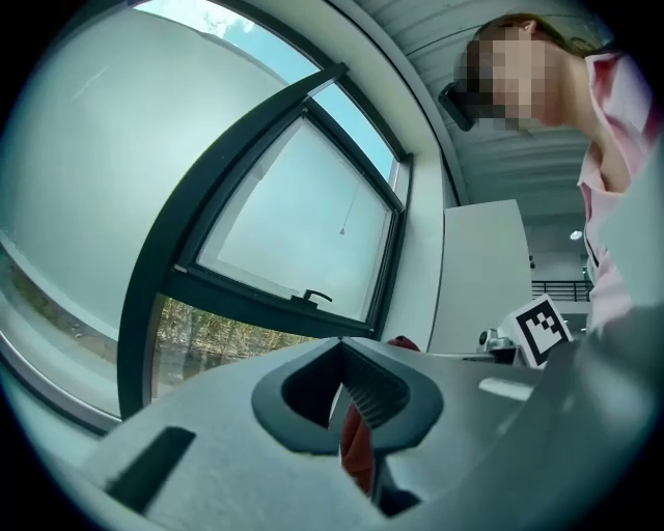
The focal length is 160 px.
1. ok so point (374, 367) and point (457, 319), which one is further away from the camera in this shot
point (457, 319)
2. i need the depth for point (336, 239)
0.737 metres
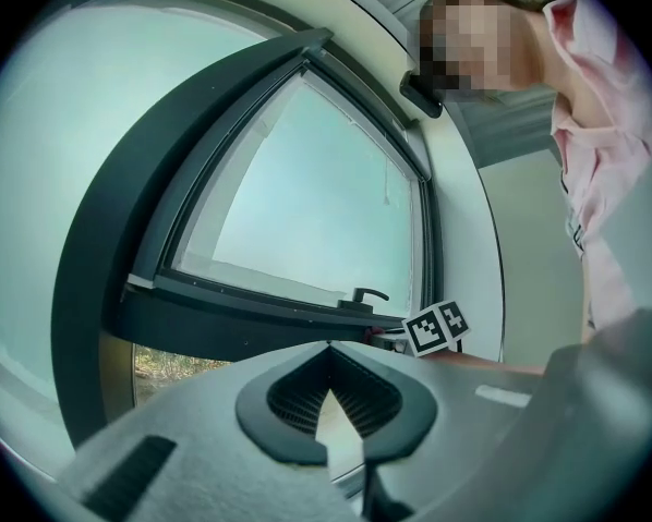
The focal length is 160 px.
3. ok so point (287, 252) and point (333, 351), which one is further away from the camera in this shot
point (287, 252)
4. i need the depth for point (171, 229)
0.166 metres
